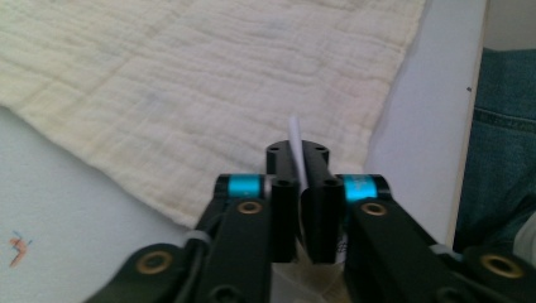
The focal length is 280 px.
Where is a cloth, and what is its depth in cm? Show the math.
Location: (162, 85)
Endpoints: (15, 112), (379, 112)
Span in the image = 379 - 15 = 364 px
Real span ~ 18.6 cm
Depth = focal length * real span / span in the image = 280 * 18.6 / 364 = 14.3 cm
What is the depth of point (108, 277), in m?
0.101
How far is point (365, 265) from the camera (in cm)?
6.3
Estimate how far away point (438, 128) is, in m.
0.142
